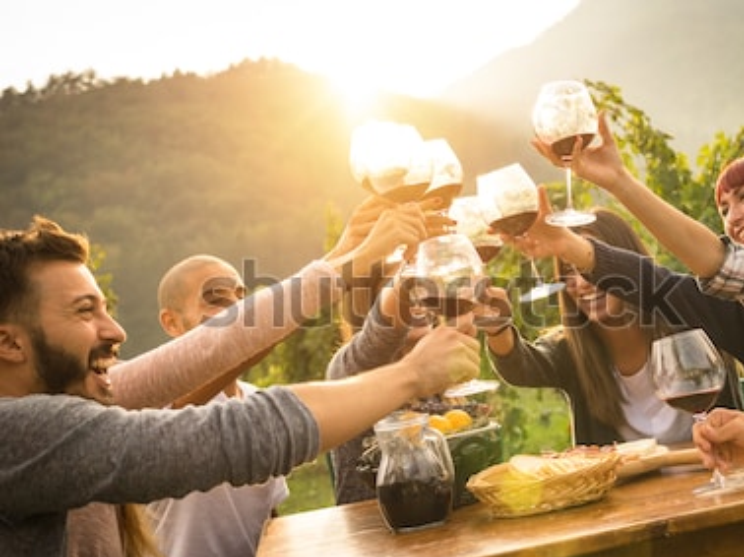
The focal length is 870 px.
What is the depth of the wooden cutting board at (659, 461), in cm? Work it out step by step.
Edges: (617, 468), (701, 453)
Real size ≈ 14.5 cm
Size in pixels = √((701 − 617)² + (468 − 453)²) = 85 px
Distance from the camera = focal length × real size ÷ size in pixels = 870 × 14.5 ÷ 85 = 148.4 cm
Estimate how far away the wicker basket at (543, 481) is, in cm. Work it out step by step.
Edges: (469, 492), (617, 474)
Real size ≈ 22.1 cm
Size in pixels = √((617 − 469)² + (492 − 474)²) = 149 px
Distance from the camera = focal length × real size ÷ size in pixels = 870 × 22.1 ÷ 149 = 129.0 cm
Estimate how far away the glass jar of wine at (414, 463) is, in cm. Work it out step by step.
Edges: (408, 410), (413, 529)
Real size ≈ 18.1 cm
Size in pixels = √((413 − 408)² + (529 − 410)²) = 119 px
Distance from the camera = focal length × real size ÷ size in pixels = 870 × 18.1 ÷ 119 = 132.3 cm
